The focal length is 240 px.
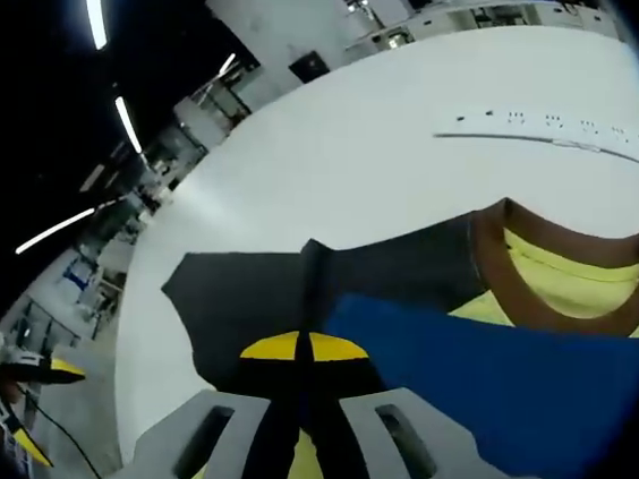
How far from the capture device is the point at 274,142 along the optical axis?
1.750 ft

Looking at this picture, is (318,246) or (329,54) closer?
(318,246)

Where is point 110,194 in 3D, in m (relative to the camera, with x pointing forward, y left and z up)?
(3.741, 4.606, 0.952)

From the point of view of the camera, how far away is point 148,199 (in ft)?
14.127

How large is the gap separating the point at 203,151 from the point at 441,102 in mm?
5417

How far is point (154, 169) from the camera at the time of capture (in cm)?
414.9

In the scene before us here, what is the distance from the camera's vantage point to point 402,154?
0.217 metres

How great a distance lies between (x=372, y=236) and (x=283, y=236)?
0.337 feet

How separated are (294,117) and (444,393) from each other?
26.63 inches

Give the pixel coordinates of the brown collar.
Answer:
[557, 285]

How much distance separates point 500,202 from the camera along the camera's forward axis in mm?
113

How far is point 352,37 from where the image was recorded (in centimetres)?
169.2

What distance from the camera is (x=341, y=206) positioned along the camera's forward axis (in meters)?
0.222

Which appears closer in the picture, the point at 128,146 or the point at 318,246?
the point at 318,246

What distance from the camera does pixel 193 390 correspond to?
170mm

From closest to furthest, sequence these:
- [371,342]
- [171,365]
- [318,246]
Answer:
[371,342], [318,246], [171,365]

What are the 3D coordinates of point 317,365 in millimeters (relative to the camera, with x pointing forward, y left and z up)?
(78, 0, -45)

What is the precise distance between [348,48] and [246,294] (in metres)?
2.633
